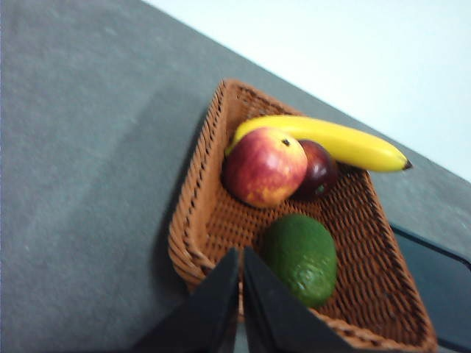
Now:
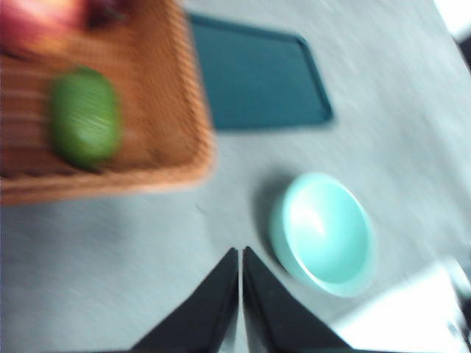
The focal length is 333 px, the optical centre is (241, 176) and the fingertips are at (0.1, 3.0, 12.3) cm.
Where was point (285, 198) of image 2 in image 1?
out of view
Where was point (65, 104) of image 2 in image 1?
[288, 239]
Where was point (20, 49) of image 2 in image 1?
[257, 196]
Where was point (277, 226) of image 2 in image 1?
out of view
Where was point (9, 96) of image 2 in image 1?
[229, 228]
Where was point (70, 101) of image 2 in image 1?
[292, 236]
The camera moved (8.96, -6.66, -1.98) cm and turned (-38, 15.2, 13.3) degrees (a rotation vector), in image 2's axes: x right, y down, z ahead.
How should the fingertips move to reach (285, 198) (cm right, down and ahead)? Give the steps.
Same point in image 1: out of view, so can't triangulate
Depth ≈ 34.5 cm
Right of the camera = (x - centre x) × depth / focal length = (285 - 241) × 34.5 / 333 = 4.6 cm
Down from the camera = (y - centre y) × depth / focal length = (198 - 176) × 34.5 / 333 = 2.3 cm
Offset = (right, down, depth) - fingertips = (4.6, 2.3, 34.5) - (0.1, 3.0, 12.3) = (4.5, -0.7, 22.2) cm
Between the fingers? no
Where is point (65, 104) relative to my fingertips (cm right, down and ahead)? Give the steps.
Same point in image 1: (288, 239)
Lens distortion: small
Without the rotation = (288, 239) rotated by (38, -15.2, -13.3) degrees = (183, 2)
Shift in x = 183 - 65 = 118 px
Pixels from centre = 183 - 241 = -58 px
Depth = (focal length × move right - pixels from centre × move ahead) / shift = (333 × 8.96 - (-58) × (-1.98)) / 118 = (2983.68 - 114.84) / 118 = 2868.84 / 118 = 24.3 cm
Right of the camera = (x - centre x) × depth / focal length = (65 - 241) × 24.3 / 333 = -12.8 cm
Down from the camera = (y - centre y) × depth / focal length = (104 - 176) × 24.3 / 333 = -5.3 cm
Offset = (right, down, depth) - fingertips = (-12.8, -5.3, 24.3) - (0.1, 3.0, 12.3) = (-12.9, -8.3, 12.0) cm
Between the fingers? no
